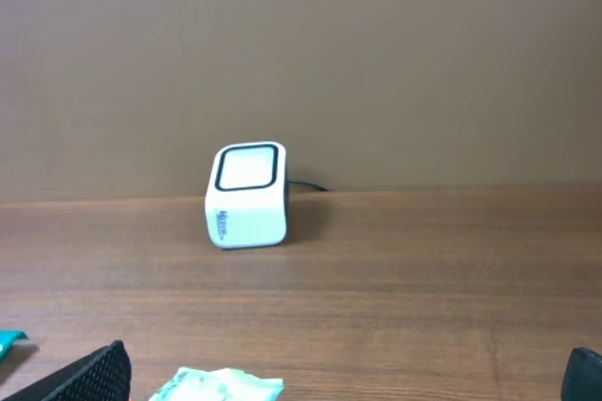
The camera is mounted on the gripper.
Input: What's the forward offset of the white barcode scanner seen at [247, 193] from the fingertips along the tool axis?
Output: Approximately 393mm
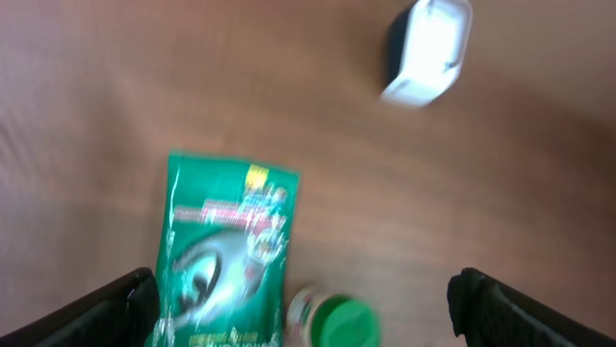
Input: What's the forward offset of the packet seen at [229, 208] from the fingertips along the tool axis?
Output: Approximately 185mm
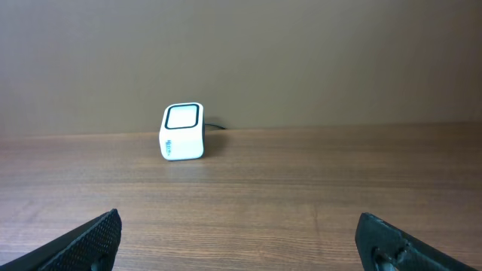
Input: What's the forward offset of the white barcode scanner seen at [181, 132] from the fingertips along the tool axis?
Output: Approximately 387mm
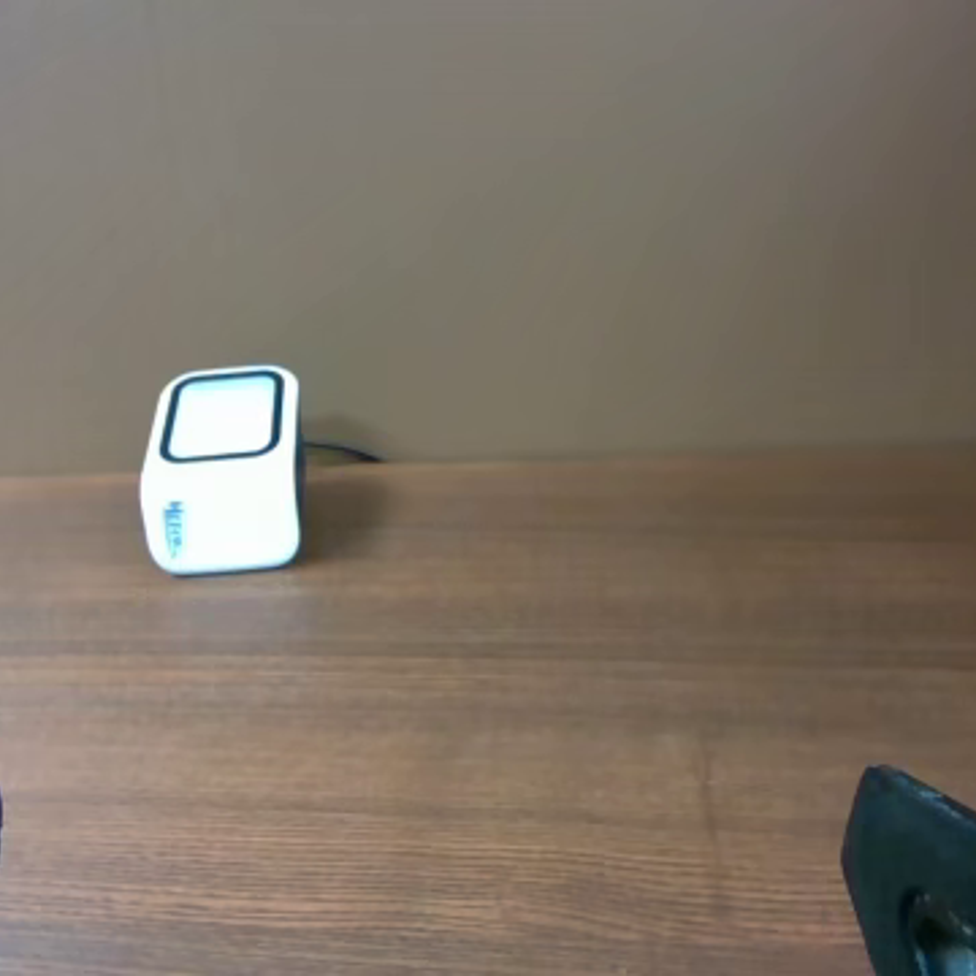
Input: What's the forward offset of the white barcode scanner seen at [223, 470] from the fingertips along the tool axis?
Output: Approximately 390mm
